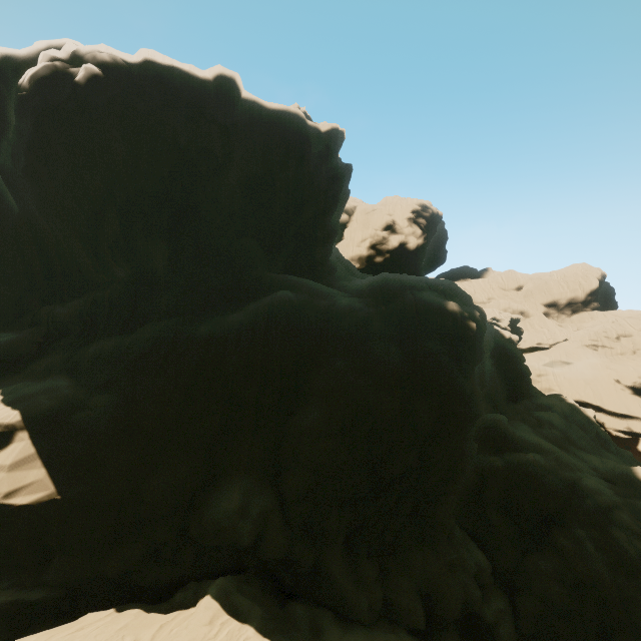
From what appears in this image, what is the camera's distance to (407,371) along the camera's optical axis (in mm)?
21906

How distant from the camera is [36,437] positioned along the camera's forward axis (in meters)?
18.2

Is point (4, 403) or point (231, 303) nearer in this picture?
point (4, 403)

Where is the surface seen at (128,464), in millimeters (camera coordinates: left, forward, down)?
(11539, 19281, 8646)

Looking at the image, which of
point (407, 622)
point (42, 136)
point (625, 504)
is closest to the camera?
point (407, 622)

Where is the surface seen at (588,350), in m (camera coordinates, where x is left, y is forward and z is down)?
(-49.22, 58.88, 5.43)

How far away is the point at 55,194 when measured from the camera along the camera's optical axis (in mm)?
22969

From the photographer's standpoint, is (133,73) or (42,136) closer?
(42,136)

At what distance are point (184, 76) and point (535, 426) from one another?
4547 cm

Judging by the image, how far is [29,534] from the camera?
1638 cm

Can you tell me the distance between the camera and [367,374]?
22.2 m

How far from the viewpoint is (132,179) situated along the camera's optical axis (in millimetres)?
23984

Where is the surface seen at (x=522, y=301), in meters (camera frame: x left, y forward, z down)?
(-47.46, 75.38, -4.36)

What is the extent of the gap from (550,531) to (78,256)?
41682 millimetres

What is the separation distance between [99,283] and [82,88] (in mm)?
14256

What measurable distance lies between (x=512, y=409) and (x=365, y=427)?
24959mm

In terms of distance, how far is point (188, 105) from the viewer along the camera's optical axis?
2567cm

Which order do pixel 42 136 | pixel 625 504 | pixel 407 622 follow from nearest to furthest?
pixel 407 622 → pixel 42 136 → pixel 625 504

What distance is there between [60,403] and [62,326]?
8289 millimetres

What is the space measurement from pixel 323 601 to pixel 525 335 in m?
66.1

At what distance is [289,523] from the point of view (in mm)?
19266

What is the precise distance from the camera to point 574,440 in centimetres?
3125
